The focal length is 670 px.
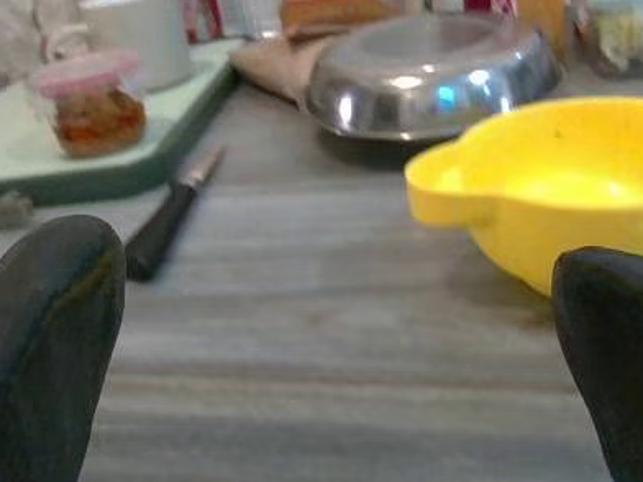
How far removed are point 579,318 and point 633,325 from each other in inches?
0.57

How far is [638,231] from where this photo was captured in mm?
215

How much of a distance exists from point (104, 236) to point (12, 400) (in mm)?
32

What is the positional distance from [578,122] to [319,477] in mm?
191

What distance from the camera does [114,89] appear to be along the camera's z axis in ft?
1.42

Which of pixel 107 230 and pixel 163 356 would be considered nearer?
pixel 107 230

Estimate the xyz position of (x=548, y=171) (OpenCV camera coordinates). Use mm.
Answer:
(101, -32, 299)

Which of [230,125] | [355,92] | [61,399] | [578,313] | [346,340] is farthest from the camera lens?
[230,125]

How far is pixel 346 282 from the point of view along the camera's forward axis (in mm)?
301

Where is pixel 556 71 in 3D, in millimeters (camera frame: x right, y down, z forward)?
(146, -106, 413)

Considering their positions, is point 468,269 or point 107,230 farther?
point 468,269

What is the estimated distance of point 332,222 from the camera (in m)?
0.35

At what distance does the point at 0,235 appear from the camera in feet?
1.36

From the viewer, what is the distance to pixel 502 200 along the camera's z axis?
0.23 metres

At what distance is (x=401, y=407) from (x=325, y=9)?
15.25 inches

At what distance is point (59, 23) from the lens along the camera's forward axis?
2.816 ft

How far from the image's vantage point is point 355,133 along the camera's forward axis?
0.40 meters
